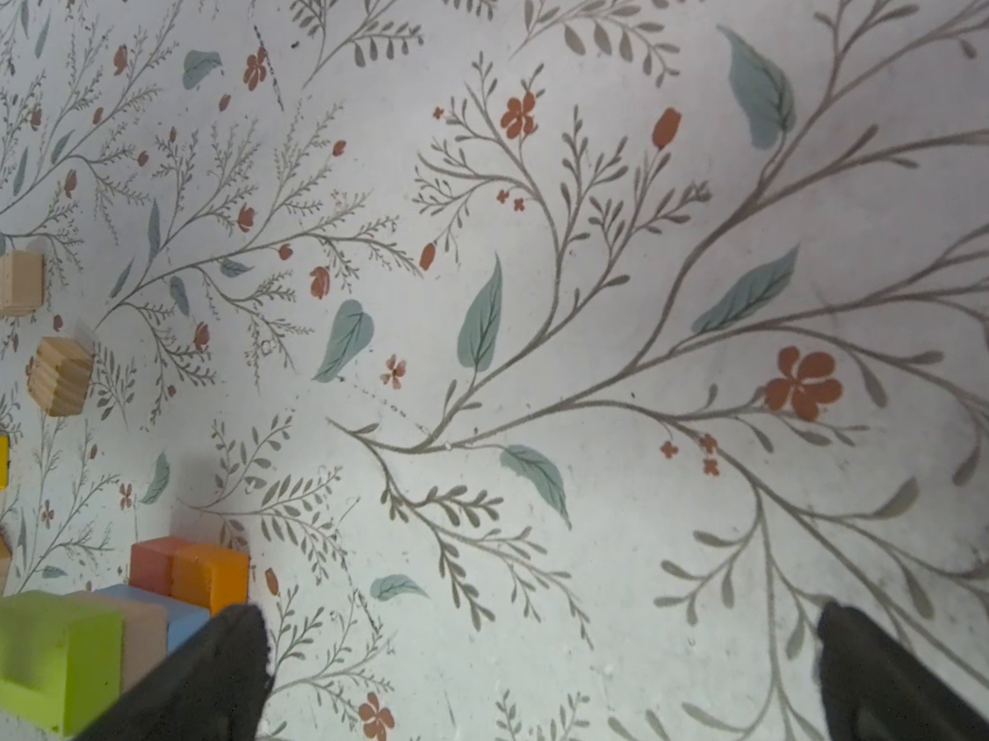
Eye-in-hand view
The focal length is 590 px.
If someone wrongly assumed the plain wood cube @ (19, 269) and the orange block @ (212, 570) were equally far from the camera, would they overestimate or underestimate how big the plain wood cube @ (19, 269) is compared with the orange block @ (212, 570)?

underestimate

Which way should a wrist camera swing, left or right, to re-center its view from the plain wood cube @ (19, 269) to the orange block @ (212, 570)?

right

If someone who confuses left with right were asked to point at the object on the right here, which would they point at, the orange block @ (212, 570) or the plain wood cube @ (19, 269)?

the plain wood cube

